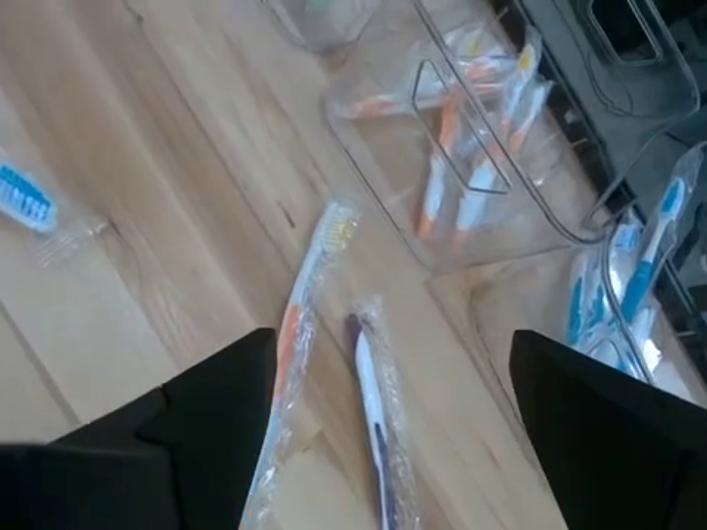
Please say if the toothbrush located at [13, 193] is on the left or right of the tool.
left
